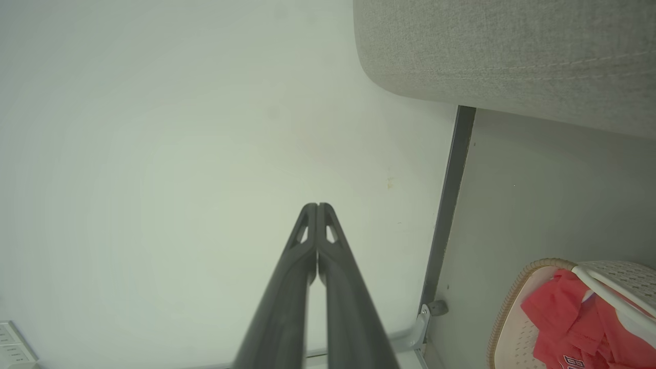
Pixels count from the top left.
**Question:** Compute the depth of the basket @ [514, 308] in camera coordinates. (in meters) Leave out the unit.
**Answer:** 0.408

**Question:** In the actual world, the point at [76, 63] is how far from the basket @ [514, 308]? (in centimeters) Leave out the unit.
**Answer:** 89.8

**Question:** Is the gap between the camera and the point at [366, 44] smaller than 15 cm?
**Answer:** No.

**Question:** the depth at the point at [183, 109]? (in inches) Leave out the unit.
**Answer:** 20.2

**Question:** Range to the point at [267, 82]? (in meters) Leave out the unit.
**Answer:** 0.518

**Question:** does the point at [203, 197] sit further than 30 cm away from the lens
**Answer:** Yes.

